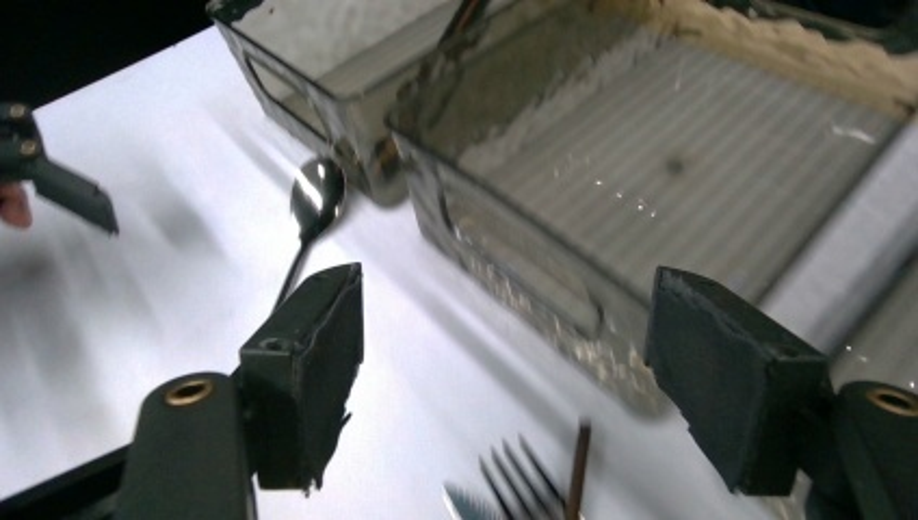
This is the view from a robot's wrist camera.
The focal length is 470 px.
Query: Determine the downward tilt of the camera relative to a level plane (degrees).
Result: 54 degrees
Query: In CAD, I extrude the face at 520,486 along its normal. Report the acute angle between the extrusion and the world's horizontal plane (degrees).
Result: 88 degrees
